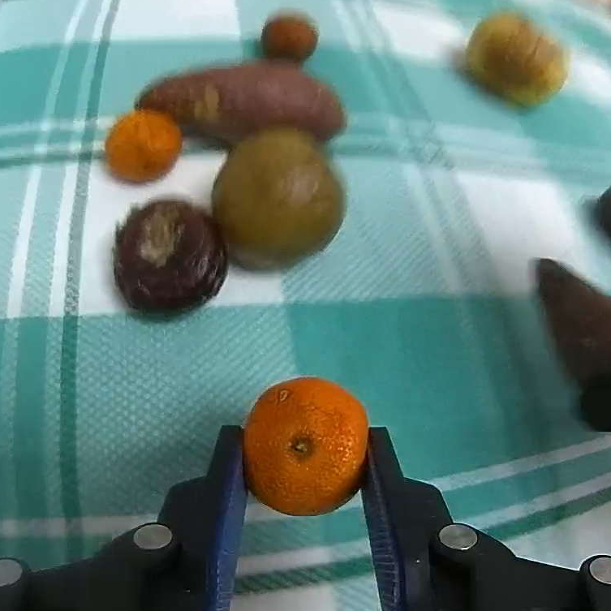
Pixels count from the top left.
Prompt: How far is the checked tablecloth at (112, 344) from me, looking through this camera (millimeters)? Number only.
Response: 165

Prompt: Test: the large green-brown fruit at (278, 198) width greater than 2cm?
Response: yes

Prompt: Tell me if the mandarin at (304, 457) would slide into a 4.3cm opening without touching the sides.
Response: yes

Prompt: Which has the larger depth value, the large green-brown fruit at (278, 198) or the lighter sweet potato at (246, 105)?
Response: lighter sweet potato

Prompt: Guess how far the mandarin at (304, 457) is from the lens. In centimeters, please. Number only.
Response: 10.4

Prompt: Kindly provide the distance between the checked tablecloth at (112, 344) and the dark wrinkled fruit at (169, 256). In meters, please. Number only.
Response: 0.037

